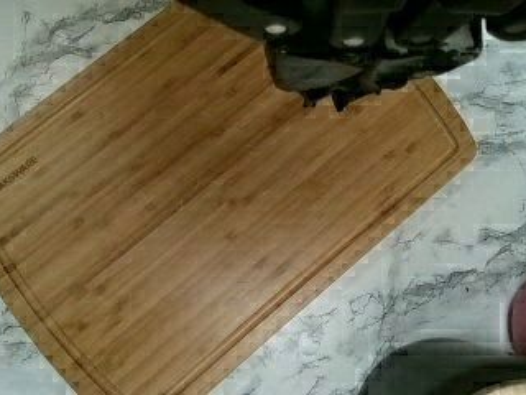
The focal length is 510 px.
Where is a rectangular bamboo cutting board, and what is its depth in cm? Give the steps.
Location: (211, 214)
Opposite edges: (106, 55), (308, 304)
Span in the image = sqrt((308 - 106)**2 + (304 - 55)**2) = 321 px
Real span ~ 29.4 cm
Distance = focal length * real span / span in the image = 510 * 29.4 / 321 = 46.7 cm
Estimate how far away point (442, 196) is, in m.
0.467
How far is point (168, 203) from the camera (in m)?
0.452
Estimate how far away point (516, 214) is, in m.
0.466
